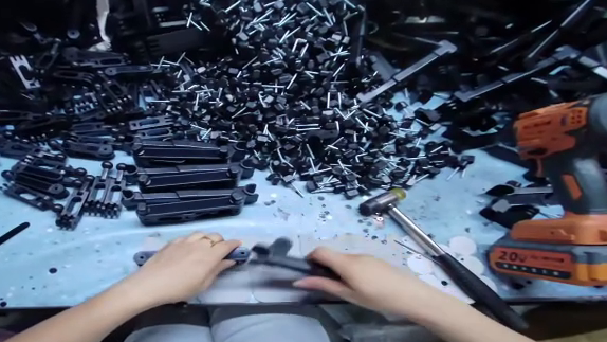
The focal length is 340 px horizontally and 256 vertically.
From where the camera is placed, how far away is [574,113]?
421mm

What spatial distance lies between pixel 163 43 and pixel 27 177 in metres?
0.343

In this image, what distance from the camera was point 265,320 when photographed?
38.5 cm

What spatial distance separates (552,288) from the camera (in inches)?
19.56

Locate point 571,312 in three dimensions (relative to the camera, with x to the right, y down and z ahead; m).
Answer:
(0.442, 0.328, 0.669)

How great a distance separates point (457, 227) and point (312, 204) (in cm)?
19.9

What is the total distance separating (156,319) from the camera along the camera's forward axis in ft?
1.303

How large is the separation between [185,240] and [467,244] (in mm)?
374

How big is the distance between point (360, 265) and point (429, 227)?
19.9 cm

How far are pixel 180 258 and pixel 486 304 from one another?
0.366 meters

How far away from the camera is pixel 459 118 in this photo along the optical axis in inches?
23.13

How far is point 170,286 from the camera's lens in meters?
0.280

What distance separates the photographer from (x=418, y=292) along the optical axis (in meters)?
0.318

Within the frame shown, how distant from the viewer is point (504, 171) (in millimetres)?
604

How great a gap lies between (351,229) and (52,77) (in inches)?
20.85

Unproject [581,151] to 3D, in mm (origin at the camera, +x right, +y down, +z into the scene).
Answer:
(266, -18, 437)

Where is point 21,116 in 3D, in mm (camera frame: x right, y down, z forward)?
(-403, -112, 422)

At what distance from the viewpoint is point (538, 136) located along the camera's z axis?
1.502ft
